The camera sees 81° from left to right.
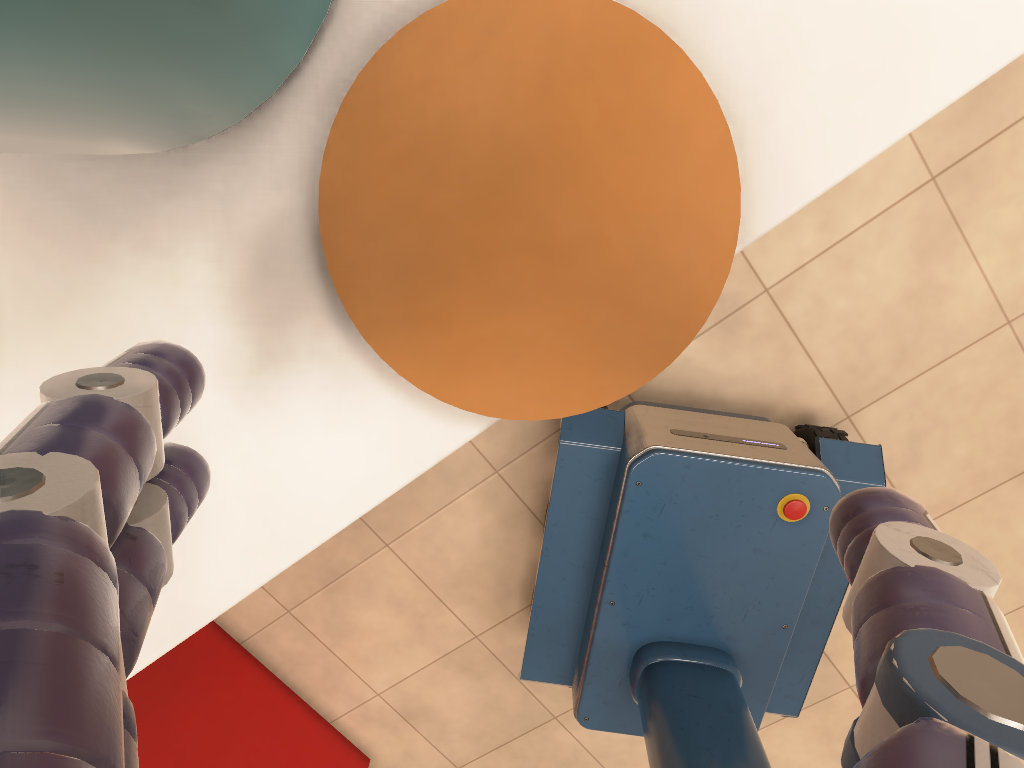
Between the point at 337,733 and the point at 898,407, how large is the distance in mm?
1442

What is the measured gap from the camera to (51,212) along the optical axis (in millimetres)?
155

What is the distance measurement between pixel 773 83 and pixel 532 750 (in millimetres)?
1634

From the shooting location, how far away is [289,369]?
167 millimetres

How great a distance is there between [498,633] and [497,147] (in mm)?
1347

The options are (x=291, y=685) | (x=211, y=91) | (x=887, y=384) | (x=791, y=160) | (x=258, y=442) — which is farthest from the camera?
(x=291, y=685)

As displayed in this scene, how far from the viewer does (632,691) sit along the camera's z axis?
98.1 centimetres

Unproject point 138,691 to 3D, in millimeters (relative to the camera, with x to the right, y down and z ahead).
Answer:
(-714, 588, 1144)

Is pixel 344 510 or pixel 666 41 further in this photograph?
pixel 344 510

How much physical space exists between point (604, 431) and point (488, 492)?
352 millimetres

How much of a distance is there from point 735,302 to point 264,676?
1311mm

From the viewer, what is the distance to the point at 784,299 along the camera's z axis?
3.435 ft

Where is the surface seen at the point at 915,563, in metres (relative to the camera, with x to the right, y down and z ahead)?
(0.065, 0.029, 0.097)

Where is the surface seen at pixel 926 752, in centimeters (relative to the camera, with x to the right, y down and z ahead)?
(4.3, 3.8, 6.2)

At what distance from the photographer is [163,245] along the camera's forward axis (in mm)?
156

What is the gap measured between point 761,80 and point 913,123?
0.037m

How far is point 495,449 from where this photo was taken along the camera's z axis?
1.177 metres

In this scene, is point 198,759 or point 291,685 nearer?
point 198,759

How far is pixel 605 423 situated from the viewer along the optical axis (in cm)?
96.2

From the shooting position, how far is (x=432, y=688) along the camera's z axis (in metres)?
1.403

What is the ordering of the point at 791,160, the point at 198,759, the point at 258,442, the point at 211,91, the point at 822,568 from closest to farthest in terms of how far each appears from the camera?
the point at 211,91, the point at 791,160, the point at 258,442, the point at 822,568, the point at 198,759

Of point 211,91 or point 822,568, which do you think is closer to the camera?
point 211,91

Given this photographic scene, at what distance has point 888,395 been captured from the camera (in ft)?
3.605
